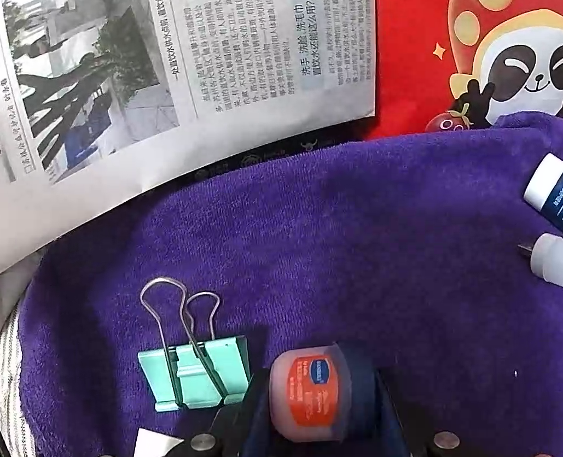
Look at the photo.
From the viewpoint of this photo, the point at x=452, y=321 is 0.124 meters away.
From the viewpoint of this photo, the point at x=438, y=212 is 0.163 meters away.
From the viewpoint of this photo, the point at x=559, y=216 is 0.140 meters away.
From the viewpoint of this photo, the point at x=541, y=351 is 0.107 meters away.
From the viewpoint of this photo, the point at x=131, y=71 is 0.114 meters away.
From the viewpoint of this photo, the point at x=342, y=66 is 0.141 meters away.
